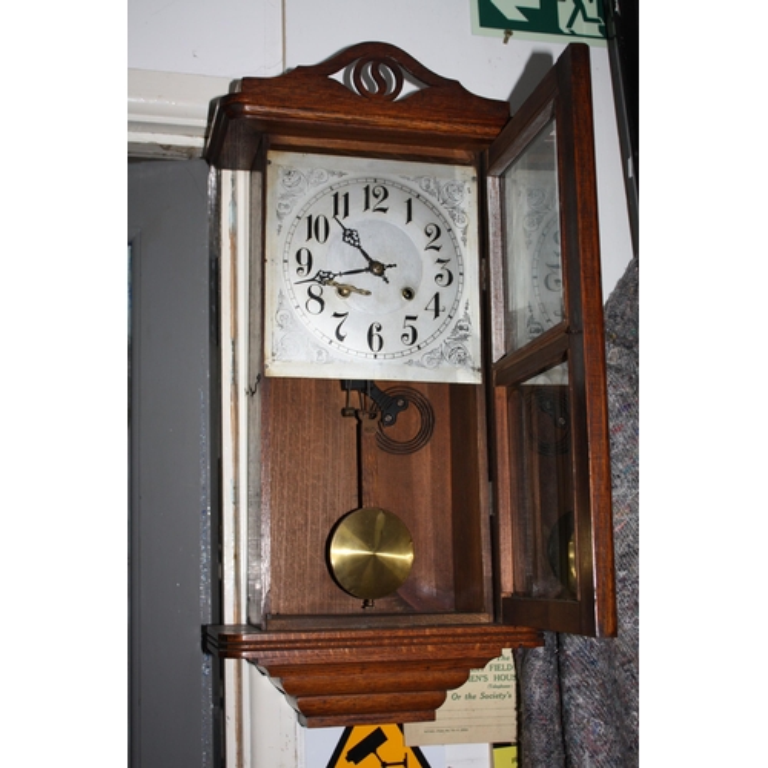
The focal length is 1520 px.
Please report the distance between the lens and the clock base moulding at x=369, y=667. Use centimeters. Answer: approximately 144.7 centimeters
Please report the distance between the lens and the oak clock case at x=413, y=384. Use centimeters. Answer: approximately 163.3 centimeters
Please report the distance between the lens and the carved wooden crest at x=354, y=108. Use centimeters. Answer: approximately 150.4 centimeters
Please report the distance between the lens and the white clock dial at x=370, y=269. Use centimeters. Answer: approximately 155.1 centimeters
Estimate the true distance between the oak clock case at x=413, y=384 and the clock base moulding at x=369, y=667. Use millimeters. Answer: approximately 330 millimeters
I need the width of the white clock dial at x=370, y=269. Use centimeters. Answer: approximately 24.0 centimeters
